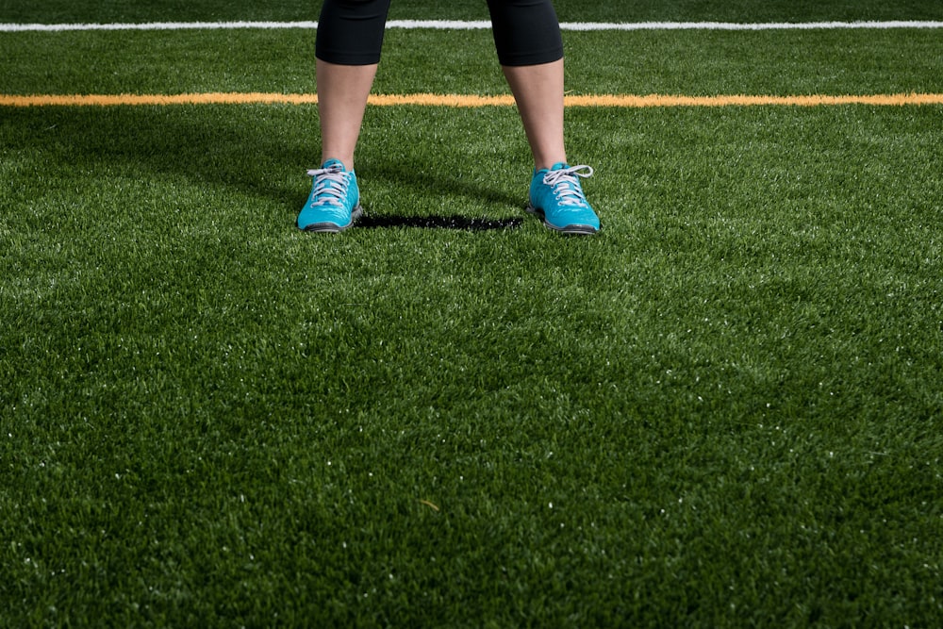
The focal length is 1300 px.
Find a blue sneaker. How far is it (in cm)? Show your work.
Position in the image: (331, 200)
Edges: (320, 231), (342, 163)
Span in the image = √((342 − 320)² + (231 − 163)²) = 71 px
Physical span ≈ 12.0 cm
Depth = focal length × physical span / span in the image = 1300 × 12.0 / 71 = 219.7 cm
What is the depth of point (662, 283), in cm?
197.2
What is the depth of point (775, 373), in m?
1.739
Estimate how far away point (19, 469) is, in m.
1.578
